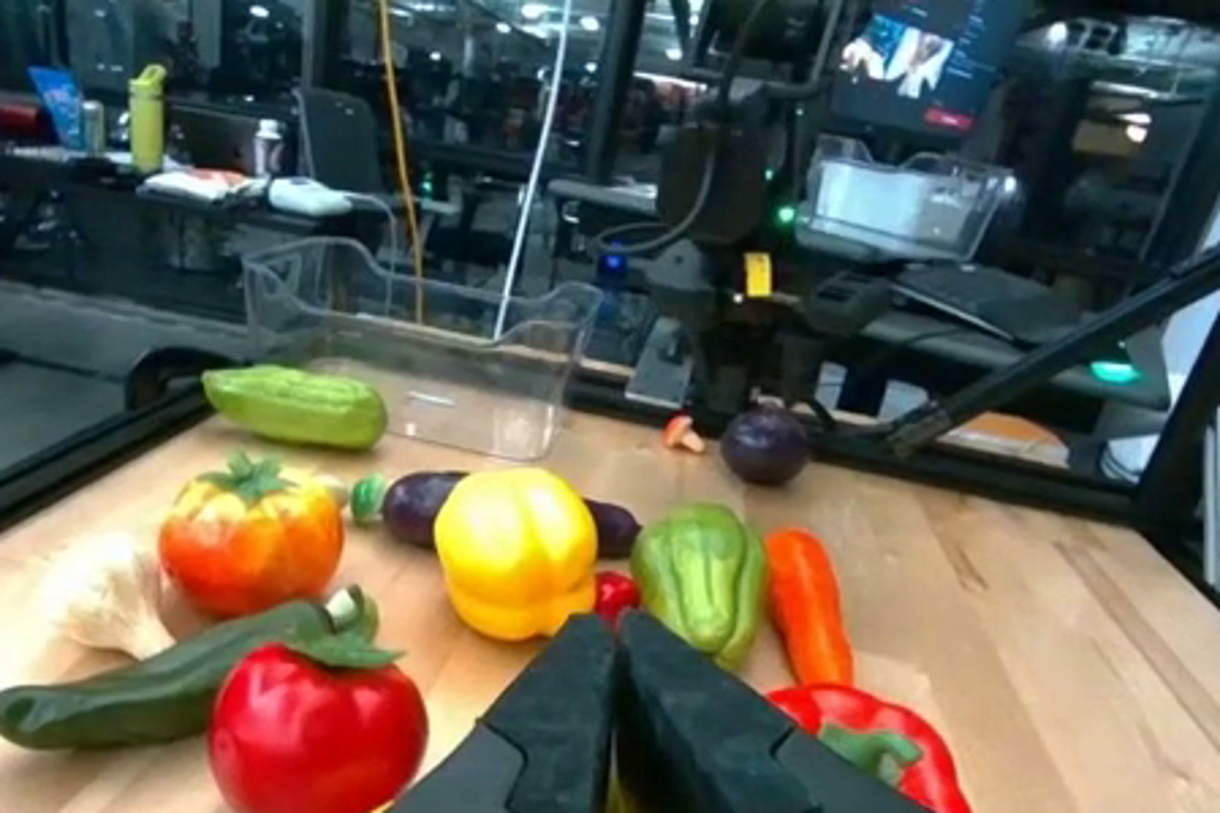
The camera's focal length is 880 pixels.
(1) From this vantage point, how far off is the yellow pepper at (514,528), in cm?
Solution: ~40.7 cm.
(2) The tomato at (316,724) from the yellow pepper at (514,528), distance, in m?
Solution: ~0.153 m.
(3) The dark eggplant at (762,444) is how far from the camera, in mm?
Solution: ~654 mm.
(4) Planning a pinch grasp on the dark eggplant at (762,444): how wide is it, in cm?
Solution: ~6.5 cm.
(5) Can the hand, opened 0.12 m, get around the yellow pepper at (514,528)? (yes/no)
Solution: Yes.
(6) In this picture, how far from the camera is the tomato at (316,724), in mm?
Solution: ~279 mm.
